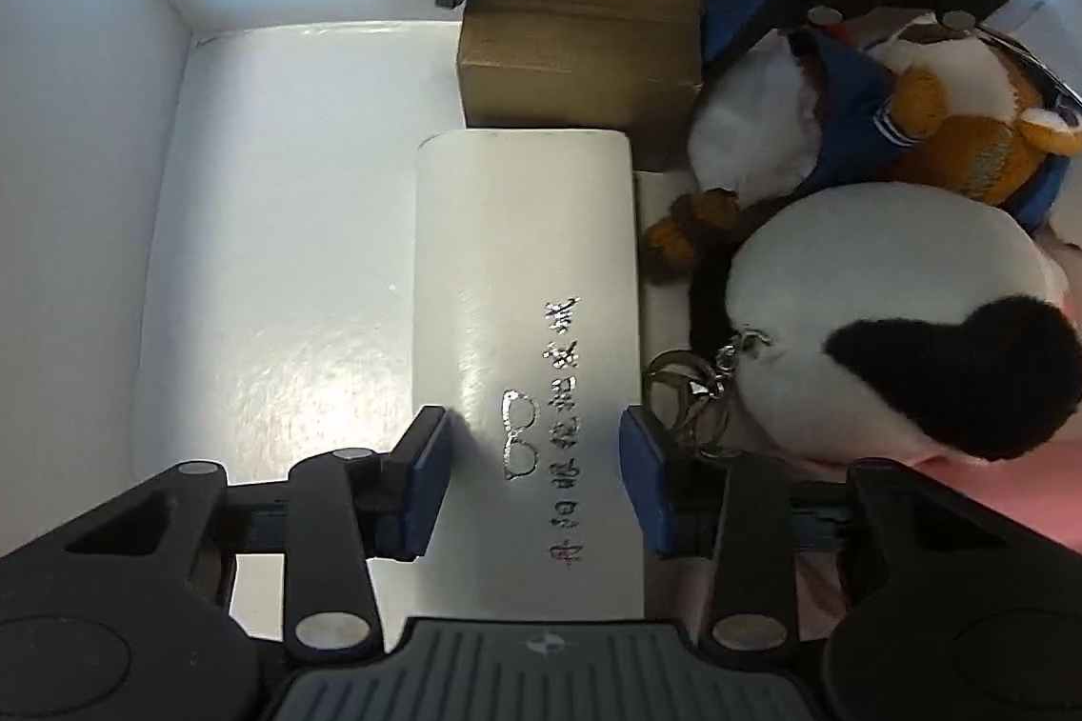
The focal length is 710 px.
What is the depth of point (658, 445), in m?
0.113
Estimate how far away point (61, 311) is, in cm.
14.0
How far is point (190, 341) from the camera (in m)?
0.171
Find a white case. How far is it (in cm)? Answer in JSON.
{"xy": [530, 305], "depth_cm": 14.5}
